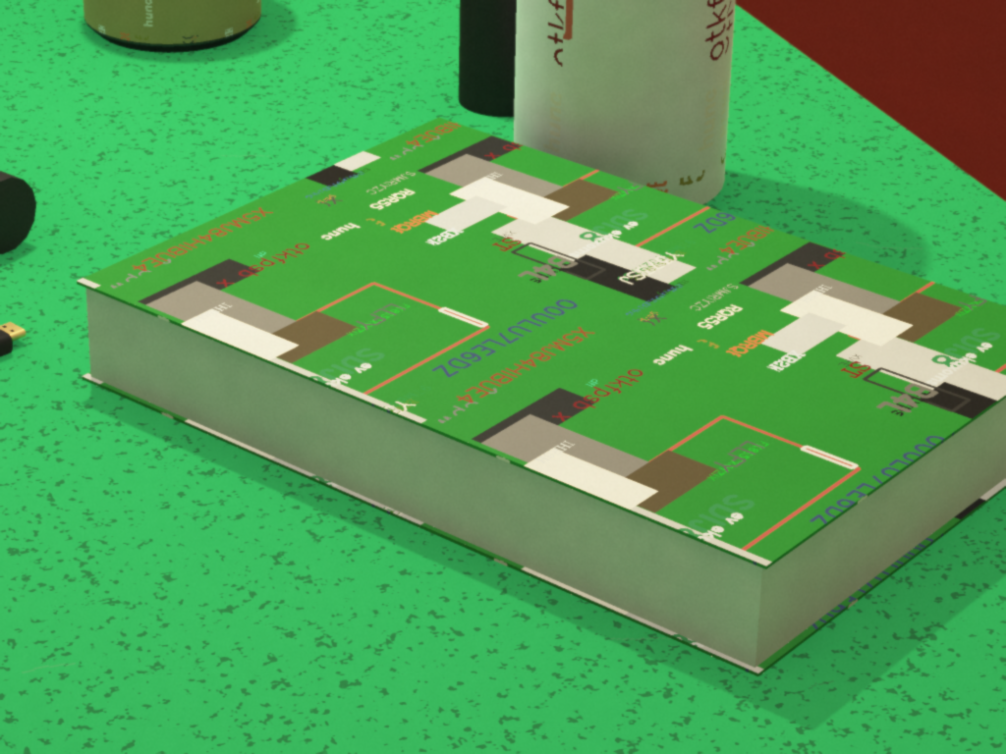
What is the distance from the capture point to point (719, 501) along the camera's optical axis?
68.5cm

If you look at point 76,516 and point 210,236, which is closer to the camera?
point 76,516

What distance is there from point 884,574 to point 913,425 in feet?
0.130

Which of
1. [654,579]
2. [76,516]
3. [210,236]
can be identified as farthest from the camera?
[210,236]

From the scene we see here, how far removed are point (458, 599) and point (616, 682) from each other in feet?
0.172

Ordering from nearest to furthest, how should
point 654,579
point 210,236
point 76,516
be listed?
1. point 654,579
2. point 76,516
3. point 210,236

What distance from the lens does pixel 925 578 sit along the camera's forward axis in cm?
71.4

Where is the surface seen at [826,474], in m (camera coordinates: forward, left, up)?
(0.697, -0.081, -0.024)

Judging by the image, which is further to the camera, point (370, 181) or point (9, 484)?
point (370, 181)

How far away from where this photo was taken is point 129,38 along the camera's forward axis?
102.2 centimetres

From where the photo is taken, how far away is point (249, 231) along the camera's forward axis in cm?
81.7

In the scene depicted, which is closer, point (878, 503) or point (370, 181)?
point (878, 503)

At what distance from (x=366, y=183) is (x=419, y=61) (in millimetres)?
183

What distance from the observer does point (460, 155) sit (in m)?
0.869

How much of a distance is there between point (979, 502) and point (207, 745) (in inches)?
8.92

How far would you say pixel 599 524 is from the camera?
27.21 inches

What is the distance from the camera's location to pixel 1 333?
0.811 metres

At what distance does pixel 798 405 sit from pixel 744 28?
0.359 m

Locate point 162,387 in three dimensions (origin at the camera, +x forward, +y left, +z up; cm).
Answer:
(78.1, 9.5, -0.3)

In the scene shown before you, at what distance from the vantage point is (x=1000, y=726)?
0.657m

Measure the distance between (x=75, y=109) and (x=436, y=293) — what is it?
0.244 m

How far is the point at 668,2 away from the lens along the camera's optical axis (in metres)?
0.858

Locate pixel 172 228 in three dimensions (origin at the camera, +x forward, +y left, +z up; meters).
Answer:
(0.892, 0.105, 0.047)
